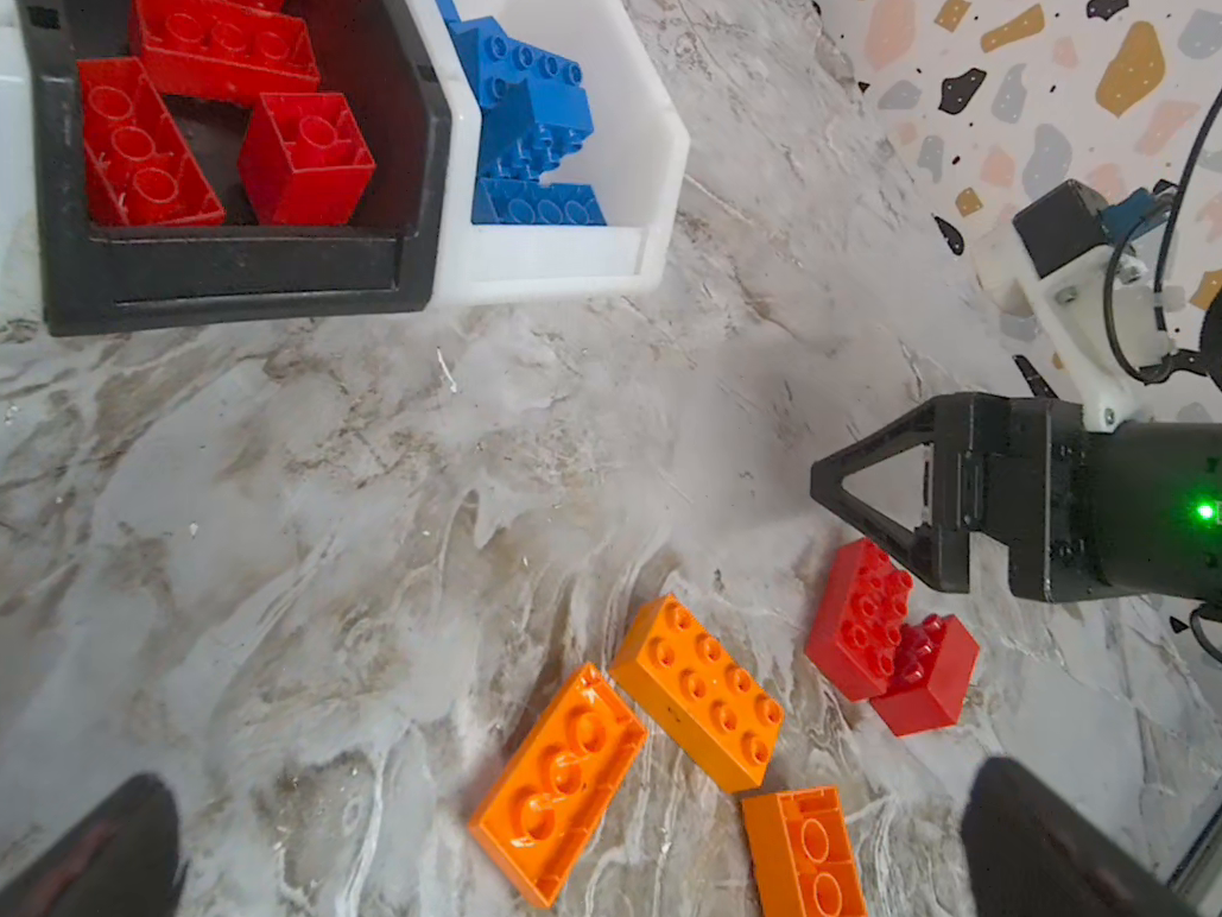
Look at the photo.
Is the measured width of the brick near (673, 671) above 50 millimetres? True or false?
Answer:
false
The blue lego near (507, 201) stays where it is. Does the brick near (673, 671) need to move up or down in the image to get there?
Answer:
up
